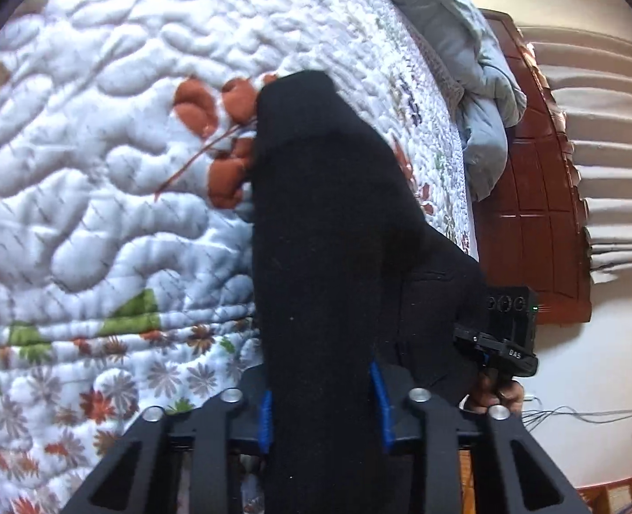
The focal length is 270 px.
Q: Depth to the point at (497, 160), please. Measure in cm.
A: 71.7 cm.
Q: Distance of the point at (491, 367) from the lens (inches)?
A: 10.5 in.
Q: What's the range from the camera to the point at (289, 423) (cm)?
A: 7.9 cm.
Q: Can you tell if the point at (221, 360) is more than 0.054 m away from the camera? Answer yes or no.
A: Yes.
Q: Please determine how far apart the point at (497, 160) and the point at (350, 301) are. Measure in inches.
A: 36.6 in.
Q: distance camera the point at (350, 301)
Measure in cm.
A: 9.2 cm.
